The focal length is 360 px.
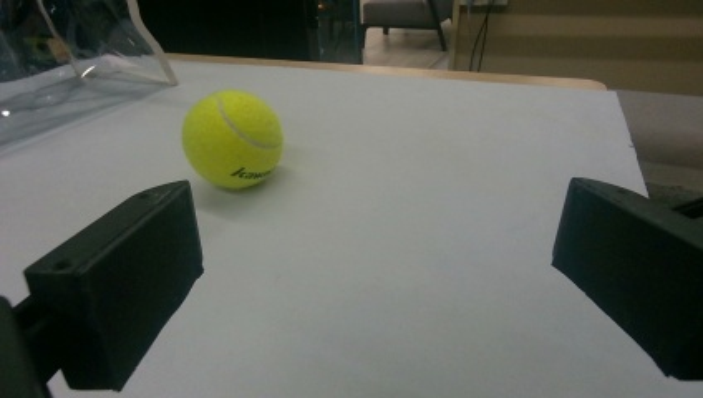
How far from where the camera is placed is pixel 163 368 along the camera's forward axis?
148mm

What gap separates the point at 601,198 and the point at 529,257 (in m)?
0.114

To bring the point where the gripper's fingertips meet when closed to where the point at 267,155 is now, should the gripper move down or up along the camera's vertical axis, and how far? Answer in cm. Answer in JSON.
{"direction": "up", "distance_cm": 3.5}

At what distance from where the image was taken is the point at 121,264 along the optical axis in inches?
2.42

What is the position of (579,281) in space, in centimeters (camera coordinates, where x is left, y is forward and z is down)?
(-5.1, 8.0, 1.9)

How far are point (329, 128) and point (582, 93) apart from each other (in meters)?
0.246

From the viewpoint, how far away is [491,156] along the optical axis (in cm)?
26.3

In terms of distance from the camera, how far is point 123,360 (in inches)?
2.42

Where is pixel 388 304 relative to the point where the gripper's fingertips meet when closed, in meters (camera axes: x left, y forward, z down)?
(-0.009, 0.053, 0.042)

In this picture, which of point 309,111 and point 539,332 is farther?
point 309,111

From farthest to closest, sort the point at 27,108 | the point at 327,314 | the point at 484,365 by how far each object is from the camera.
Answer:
the point at 27,108 > the point at 327,314 > the point at 484,365

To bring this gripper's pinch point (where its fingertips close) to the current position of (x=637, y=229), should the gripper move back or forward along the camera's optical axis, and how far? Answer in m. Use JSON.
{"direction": "back", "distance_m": 0.046}

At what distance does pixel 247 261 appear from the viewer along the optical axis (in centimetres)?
19.6

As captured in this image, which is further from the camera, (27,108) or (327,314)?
(27,108)

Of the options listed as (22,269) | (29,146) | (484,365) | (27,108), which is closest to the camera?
(484,365)

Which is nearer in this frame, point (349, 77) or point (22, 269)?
point (22, 269)

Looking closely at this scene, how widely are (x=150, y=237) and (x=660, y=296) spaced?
0.094 meters

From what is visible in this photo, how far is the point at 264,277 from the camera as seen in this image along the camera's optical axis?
7.31 inches

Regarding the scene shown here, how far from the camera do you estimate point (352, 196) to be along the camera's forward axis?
237 mm

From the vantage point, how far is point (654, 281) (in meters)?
0.064

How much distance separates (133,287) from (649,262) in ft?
0.305

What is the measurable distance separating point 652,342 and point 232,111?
0.715 ft

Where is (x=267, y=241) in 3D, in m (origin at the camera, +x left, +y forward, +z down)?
(0.048, 0.208, 0.025)

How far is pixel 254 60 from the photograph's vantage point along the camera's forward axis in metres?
0.593

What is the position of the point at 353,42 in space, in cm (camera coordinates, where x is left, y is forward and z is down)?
(-1.8, 207.1, -90.0)

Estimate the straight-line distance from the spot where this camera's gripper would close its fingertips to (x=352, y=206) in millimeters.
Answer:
116

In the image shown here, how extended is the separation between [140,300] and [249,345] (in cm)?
9.9
